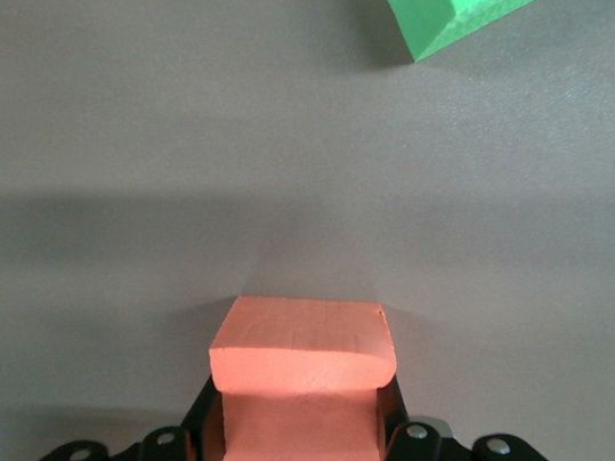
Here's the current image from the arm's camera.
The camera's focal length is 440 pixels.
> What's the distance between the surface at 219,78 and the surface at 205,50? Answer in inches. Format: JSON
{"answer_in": 0.5}
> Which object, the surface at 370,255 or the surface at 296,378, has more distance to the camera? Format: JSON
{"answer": "surface at 370,255"}
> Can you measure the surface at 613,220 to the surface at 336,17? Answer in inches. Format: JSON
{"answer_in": 5.8}
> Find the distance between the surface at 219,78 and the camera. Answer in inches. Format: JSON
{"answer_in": 7.3}
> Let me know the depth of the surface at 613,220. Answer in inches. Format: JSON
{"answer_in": 7.3}
